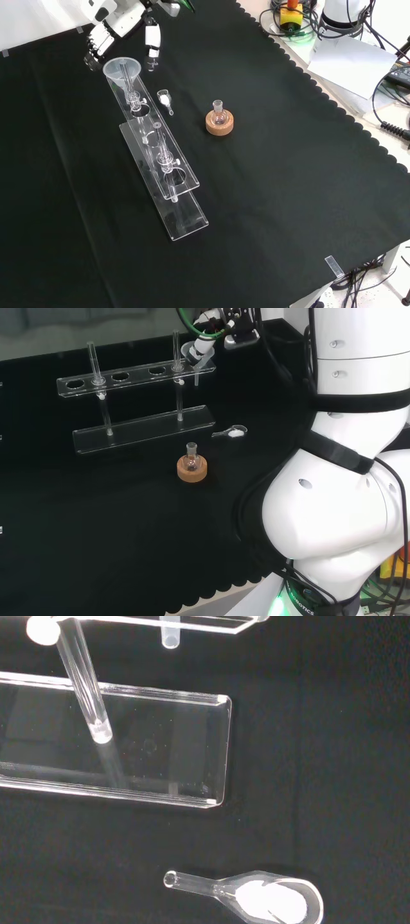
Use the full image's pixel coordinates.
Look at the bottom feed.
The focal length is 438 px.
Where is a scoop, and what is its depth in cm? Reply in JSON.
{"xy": [270, 901], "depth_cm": 29.5}
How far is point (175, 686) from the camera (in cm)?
36.9
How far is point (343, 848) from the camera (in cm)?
31.8
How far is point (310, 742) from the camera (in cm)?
35.0
